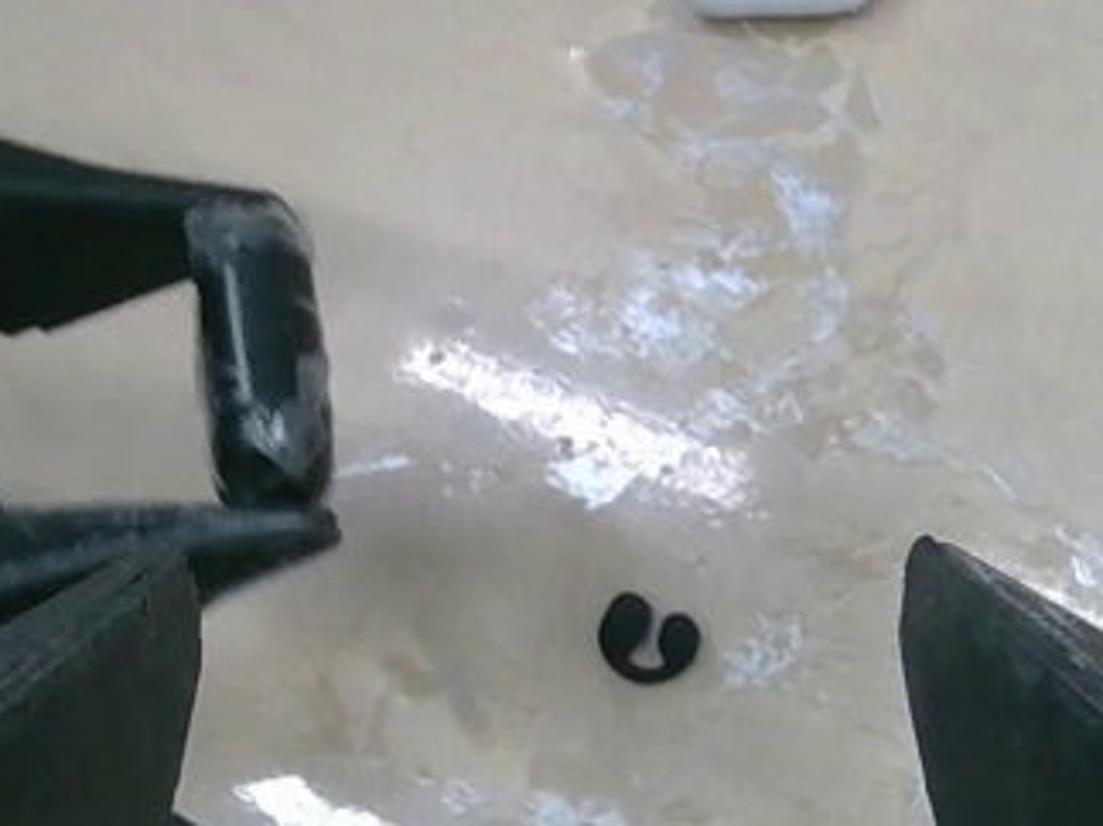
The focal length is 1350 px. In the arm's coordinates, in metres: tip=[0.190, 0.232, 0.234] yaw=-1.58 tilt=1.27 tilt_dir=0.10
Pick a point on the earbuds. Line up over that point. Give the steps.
Earbuds: pixel (647, 643)
Spot straight below the gripper: (829, 781)
Gap right in the image ≈ -0.045 m
Gap up in the image ≈ 0.037 m
Image right, in the arm's axes = (cos(yaw), sin(yaw)) = (cos(-1.58), sin(-1.58)) = (-0.009, -1.000)
Image up, in the arm's axes = (-sin(yaw), cos(yaw)) = (1.000, -0.009)
Move = gap right × image right + gap up × image up = -0.045 × (-0.009, -1.000) + 0.037 × (1.000, -0.009) = (0.037, 0.045) m
New position = tip + move = (0.190, 0.232) + (0.037, 0.045) = (0.227, 0.277) m
Length of the move = √(0.037² + 0.045²) = 0.058 m
Lined up before the move (within 0.02 m)? 0.058 ≥ 0.02, so no
